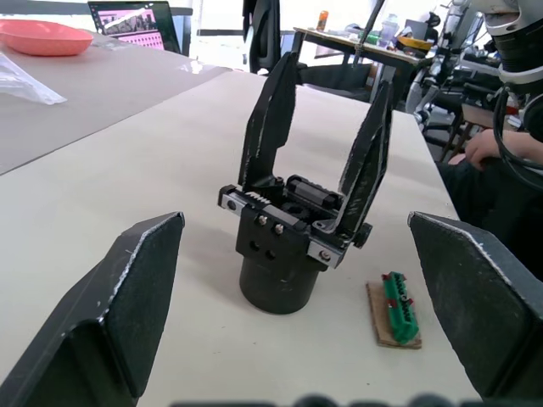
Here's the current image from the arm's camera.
**Question:** The spot at pixel (x=283, y=283) or the spot at pixel (x=71, y=295), farther from camera? Tell me briefly.
**Answer:** Looks like the spot at pixel (x=283, y=283).

**Question:** Need the farther of the spot at pixel (x=237, y=308) and the spot at pixel (x=26, y=47) from the camera. Answer in a sentence.
**Answer:** The spot at pixel (x=26, y=47) is deeper.

**Question:** What's the spatial distance between the spot at pixel (x=396, y=365) and the spot at pixel (x=302, y=319)? No need to be exact. Tell me briefly.
**Answer:** Close to 57 mm.

